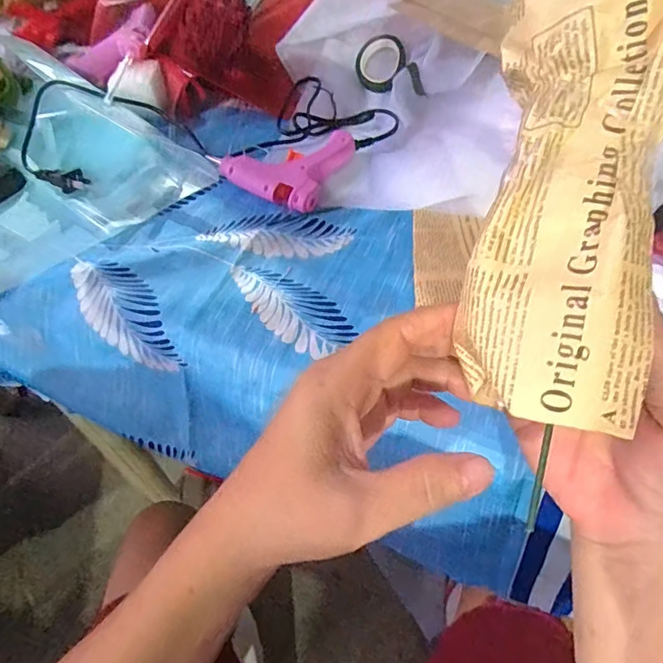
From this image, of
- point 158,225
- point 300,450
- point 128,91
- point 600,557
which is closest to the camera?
point 300,450

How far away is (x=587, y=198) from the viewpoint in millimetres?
164

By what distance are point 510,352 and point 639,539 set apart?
101mm

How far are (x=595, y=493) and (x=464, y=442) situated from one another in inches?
4.34

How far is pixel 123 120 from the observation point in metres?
0.498

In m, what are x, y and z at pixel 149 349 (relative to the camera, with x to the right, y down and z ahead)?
(-0.142, 0.014, 0.384)

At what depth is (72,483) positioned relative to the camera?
1066mm

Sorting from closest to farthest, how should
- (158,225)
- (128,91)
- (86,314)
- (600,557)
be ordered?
(600,557) < (86,314) < (158,225) < (128,91)

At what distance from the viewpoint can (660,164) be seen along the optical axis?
180 mm

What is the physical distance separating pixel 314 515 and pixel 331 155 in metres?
0.379

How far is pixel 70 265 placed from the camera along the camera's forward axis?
41.0cm

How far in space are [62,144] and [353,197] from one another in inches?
11.54

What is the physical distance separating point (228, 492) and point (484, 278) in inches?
5.09

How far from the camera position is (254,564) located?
7.25 inches

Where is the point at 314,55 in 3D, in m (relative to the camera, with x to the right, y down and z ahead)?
(-0.019, -0.317, 0.564)

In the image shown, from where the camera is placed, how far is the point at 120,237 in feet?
1.400

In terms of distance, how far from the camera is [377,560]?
896 mm

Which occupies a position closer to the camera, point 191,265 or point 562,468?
point 562,468

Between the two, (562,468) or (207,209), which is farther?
(207,209)

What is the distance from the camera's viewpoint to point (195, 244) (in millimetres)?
424

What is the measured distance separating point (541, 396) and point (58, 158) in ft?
1.666

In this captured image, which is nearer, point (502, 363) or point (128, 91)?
point (502, 363)

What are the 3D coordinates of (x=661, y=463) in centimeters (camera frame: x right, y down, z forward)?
(12.1, 4.8, 17.9)
